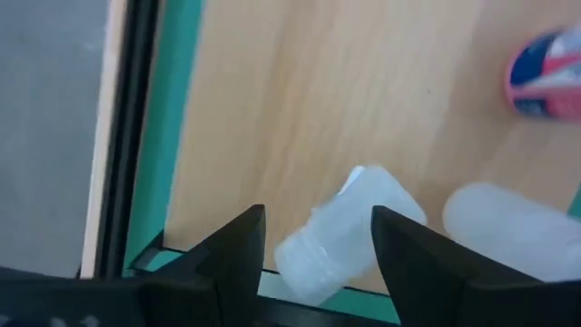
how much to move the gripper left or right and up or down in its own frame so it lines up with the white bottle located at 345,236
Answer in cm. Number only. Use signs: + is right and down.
(+1.4, +2.3)
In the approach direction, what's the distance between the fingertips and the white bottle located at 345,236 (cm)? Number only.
2.3
